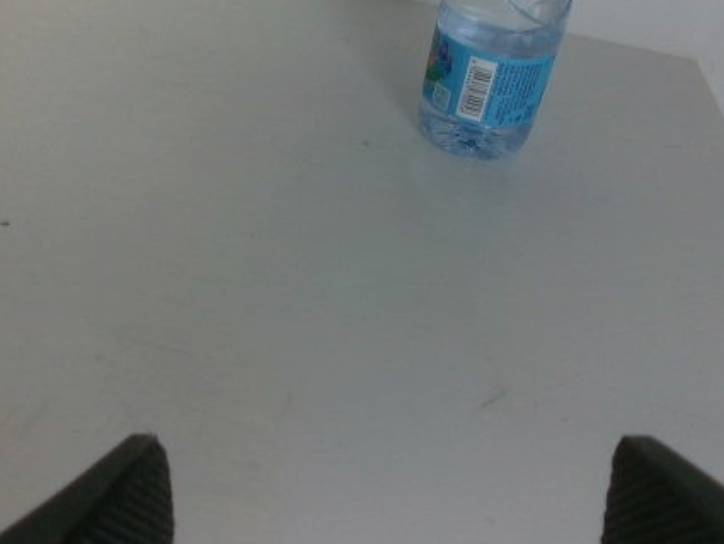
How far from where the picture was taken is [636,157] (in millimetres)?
464

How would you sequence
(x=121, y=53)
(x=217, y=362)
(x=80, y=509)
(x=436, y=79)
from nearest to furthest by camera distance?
(x=80, y=509) < (x=217, y=362) < (x=436, y=79) < (x=121, y=53)

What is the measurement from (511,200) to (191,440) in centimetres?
22.1

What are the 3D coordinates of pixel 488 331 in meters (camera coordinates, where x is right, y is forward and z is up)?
(0.054, 0.328, -0.025)

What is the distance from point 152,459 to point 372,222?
272 millimetres

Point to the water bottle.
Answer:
(493, 67)

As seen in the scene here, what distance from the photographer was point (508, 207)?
40.2 centimetres

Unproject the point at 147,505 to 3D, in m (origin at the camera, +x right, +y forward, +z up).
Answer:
(-0.029, 0.104, -0.032)

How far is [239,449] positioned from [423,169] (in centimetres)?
20.6

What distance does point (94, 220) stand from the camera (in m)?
0.337

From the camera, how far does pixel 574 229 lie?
0.396 meters

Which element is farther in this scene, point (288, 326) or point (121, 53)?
point (121, 53)

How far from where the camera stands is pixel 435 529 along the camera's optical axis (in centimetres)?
25.2

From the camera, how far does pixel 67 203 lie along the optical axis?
343mm

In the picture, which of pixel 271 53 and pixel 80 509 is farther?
pixel 271 53

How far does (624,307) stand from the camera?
0.355m

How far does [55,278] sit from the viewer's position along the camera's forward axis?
30.7 centimetres

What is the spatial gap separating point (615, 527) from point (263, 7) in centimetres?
49.0
